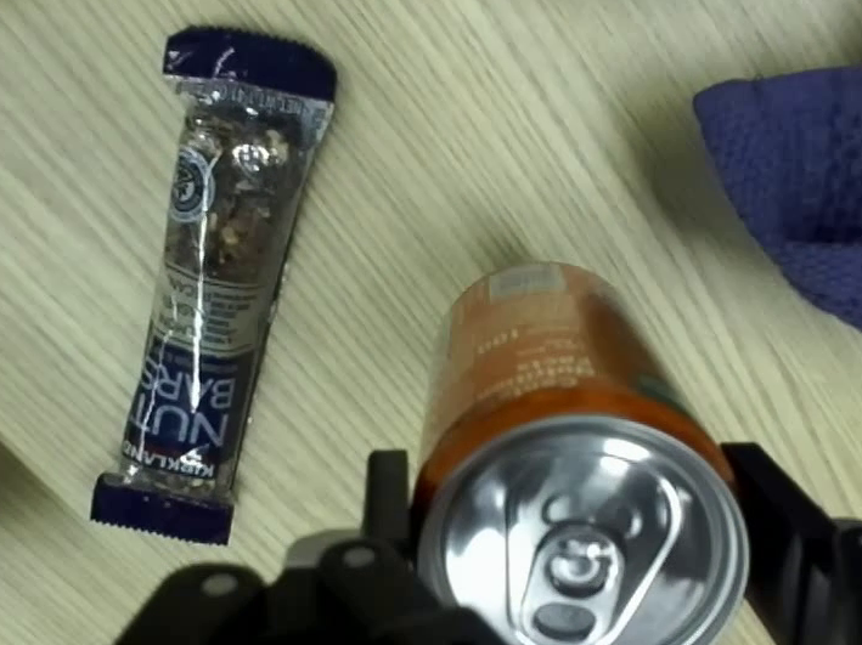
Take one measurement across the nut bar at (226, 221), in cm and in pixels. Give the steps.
Actual span ~ 15.8 cm
Edge pixels: (175, 538), (257, 32)
Span in the image = sqrt((257 - 175)**2 + (538 - 32)**2) = 513 px
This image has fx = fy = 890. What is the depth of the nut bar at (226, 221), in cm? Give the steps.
Distance = focal length * actual span / span in the image = 890 * 15.8 / 513 = 27.4 cm
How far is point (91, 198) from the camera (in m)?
0.264
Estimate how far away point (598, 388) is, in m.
0.143
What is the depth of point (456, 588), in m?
0.148
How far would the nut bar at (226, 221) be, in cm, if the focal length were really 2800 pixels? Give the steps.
Distance = focal length * actual span / span in the image = 2800 * 15.8 / 513 = 86.2 cm
